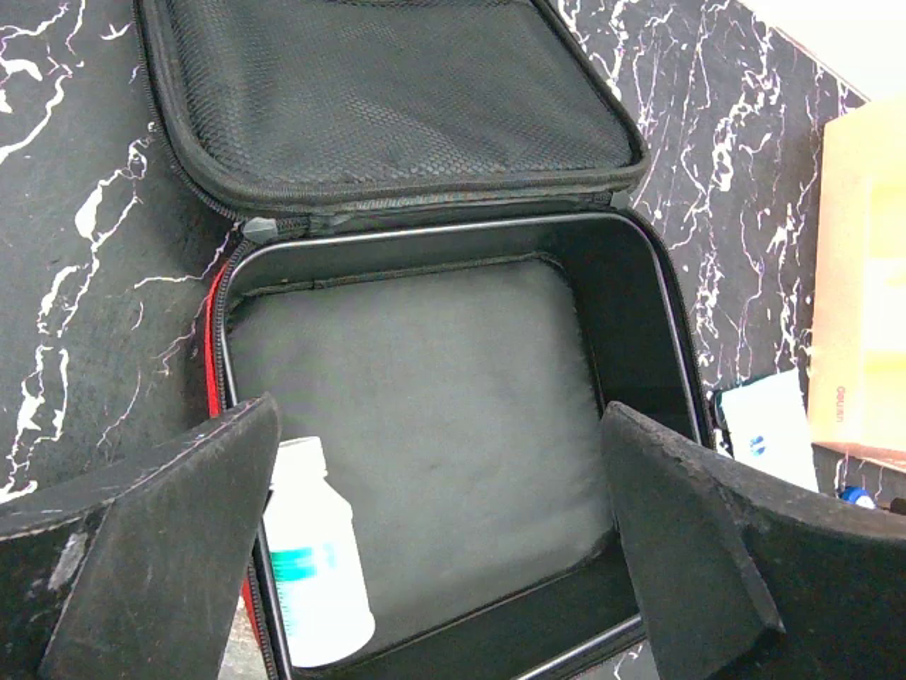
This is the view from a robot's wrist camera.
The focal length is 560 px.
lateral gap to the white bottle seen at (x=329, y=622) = Left by 0.05 m.
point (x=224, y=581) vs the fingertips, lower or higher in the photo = Lower.
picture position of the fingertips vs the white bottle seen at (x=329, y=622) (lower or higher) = Higher.
